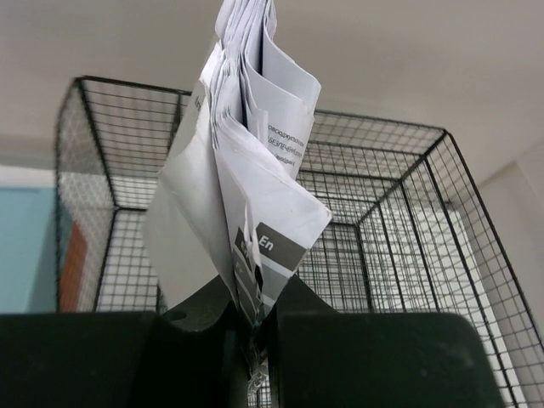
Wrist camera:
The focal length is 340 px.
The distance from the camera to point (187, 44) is 14 inches.
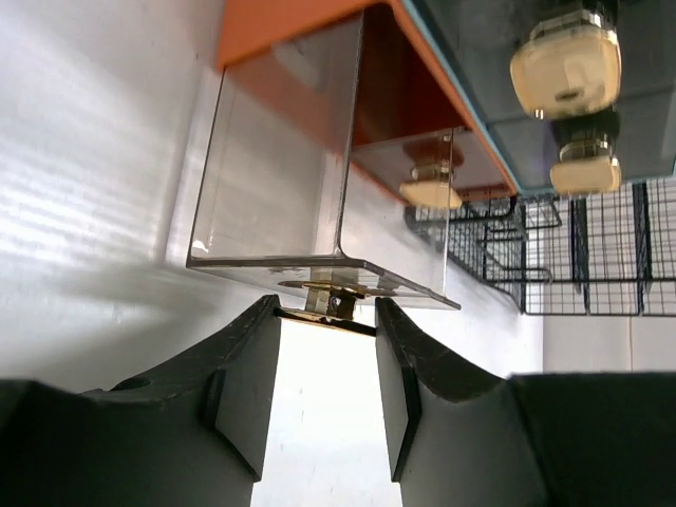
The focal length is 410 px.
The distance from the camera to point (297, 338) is 7 inches.
